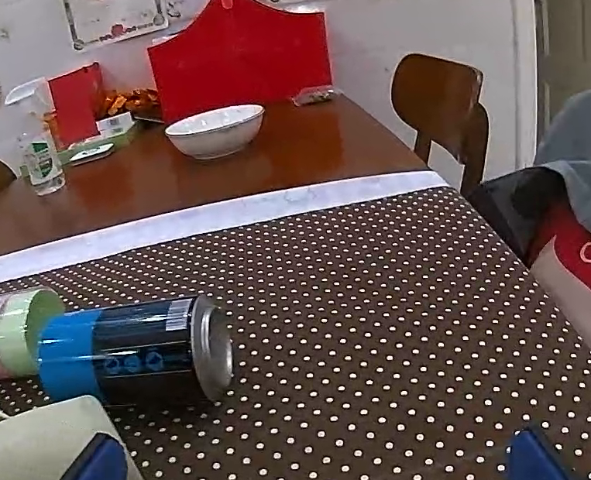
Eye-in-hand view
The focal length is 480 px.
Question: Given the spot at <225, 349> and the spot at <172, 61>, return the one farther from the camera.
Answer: the spot at <172, 61>

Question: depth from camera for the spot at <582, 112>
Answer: 0.570 metres

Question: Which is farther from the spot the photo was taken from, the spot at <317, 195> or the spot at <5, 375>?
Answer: the spot at <317, 195>

